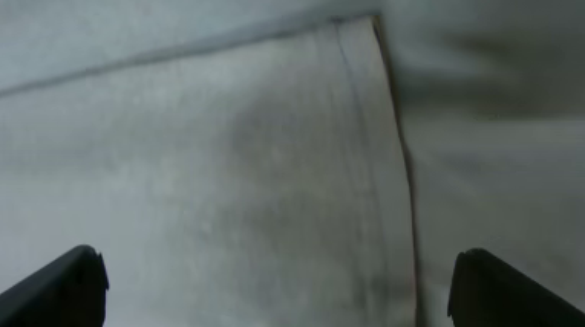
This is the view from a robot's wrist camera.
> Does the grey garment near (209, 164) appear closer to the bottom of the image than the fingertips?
No.
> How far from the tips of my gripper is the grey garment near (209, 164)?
70 mm, roughly.
